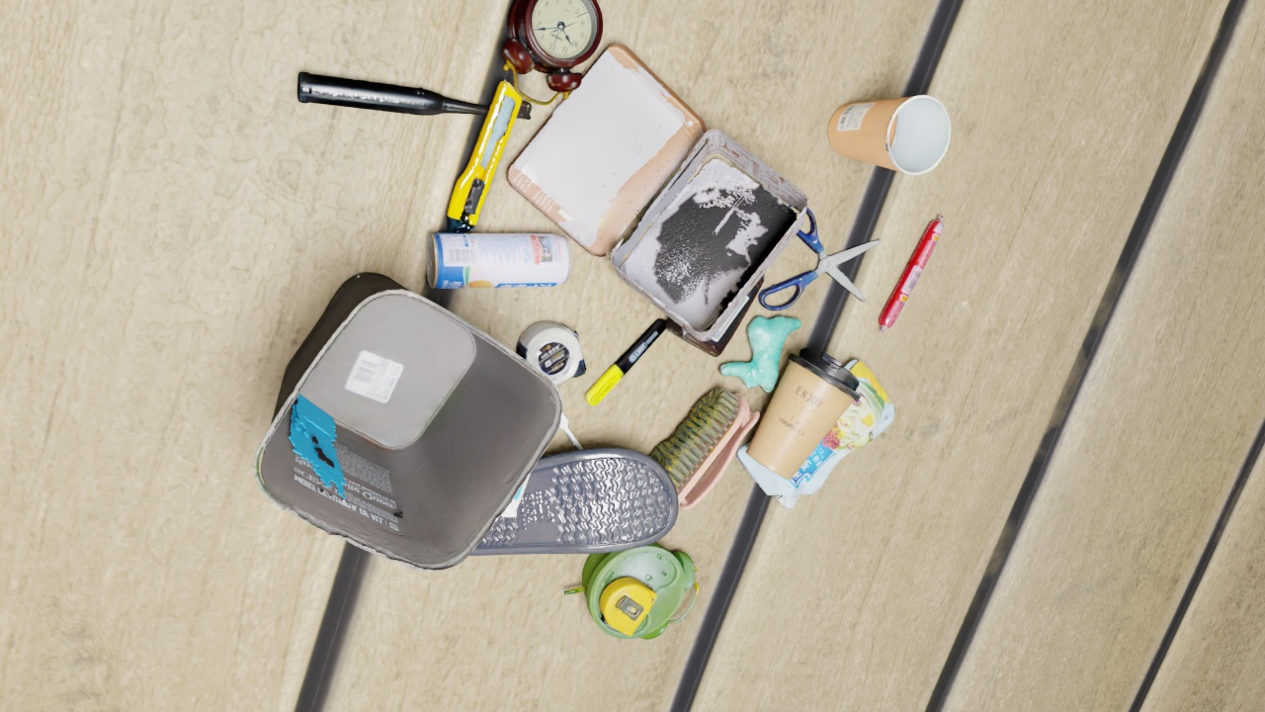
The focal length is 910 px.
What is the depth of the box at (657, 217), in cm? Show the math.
Edge pixels: (554, 110), (760, 282)
Real size across the line of sight: about 26.9 cm
Size in the image = sqrt((760 - 554)^2 + (282 - 110)^2) = 268 px
Distance = focal length * real size / size in the image = 910 * 26.9 / 268 = 91.3 cm
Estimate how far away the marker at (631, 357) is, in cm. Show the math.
Edge pixels: (665, 319), (587, 403)
Real size across the line of sight: about 12.4 cm
Size in the image = sqrt((665 - 587)^2 + (403 - 319)^2) = 115 px
Distance = focal length * real size / size in the image = 910 * 12.4 / 115 = 98.1 cm
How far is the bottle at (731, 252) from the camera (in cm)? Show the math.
Edge pixels: (760, 184), (674, 333)
Real size across the line of sight: about 18.6 cm
Size in the image = sqrt((760 - 674)^2 + (333 - 184)^2) = 172 px
Distance = focal length * real size / size in the image = 910 * 18.6 / 172 = 98.4 cm
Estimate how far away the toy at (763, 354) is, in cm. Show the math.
Edge pixels: (778, 315), (748, 388)
Real size across the line of sight: about 9.0 cm
Size in the image = sqrt((778 - 748)^2 + (388 - 315)^2) = 79 px
Distance = focal length * real size / size in the image = 910 * 9.0 / 79 = 103.7 cm
